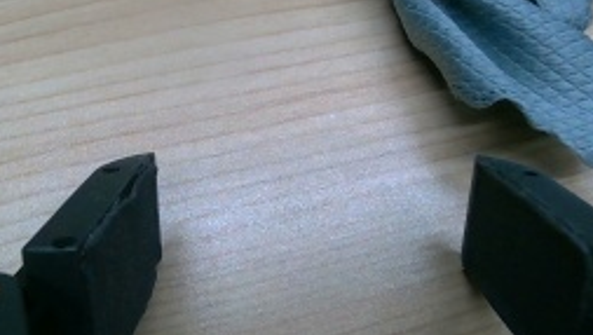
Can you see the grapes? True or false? False.
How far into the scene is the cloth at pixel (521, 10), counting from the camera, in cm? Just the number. 11.7
